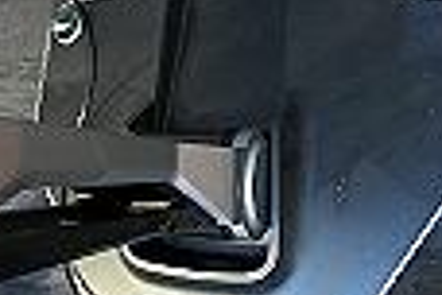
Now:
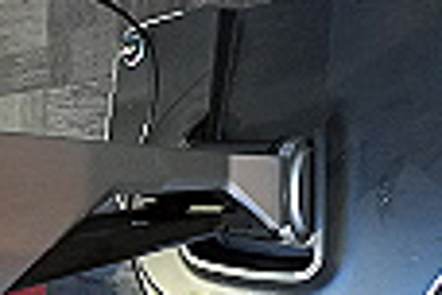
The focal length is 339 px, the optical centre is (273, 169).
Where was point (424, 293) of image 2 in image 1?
[378, 291]
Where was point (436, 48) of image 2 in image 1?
[393, 42]
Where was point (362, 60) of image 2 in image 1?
[320, 50]
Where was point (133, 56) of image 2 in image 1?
[68, 34]
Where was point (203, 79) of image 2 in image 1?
[149, 63]
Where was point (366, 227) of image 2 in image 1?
[322, 223]
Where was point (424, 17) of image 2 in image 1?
[382, 10]
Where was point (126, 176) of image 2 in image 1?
[40, 165]
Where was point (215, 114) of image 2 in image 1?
[161, 102]
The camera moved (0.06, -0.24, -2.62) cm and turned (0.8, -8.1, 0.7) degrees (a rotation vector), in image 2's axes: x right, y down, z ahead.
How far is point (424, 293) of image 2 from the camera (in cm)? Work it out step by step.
Same point in image 1: (378, 291)
Lens distortion: small
Corrected for the turn = (378, 291) rotated by (-0.8, 8.1, -0.7) degrees = (436, 302)
Shift in x = 436 - 424 = 12 px
Pixels from centre = 436 - 273 = 163 px
Depth = (focal length × move right - pixels from centre × move ahead) / shift = (339 × 0.06 - 163 × (-2.62)) / 12 = (20.34 - (-427.06)) / 12 = 447.4 / 12 = 37.3 cm
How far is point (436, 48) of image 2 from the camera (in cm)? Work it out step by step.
Same point in image 1: (393, 42)
Lens distortion: small
Corrected for the turn = (393, 42) rotated by (-0.8, 8.1, -0.7) degrees = (448, 38)
Shift in x = 448 - 436 = 12 px
Pixels from centre = 448 - 273 = 175 px
Depth = (focal length × move right - pixels from centre × move ahead) / shift = (339 × 0.06 - 175 × (-2.62)) / 12 = (20.34 - (-458.5)) / 12 = 478.84 / 12 = 39.9 cm
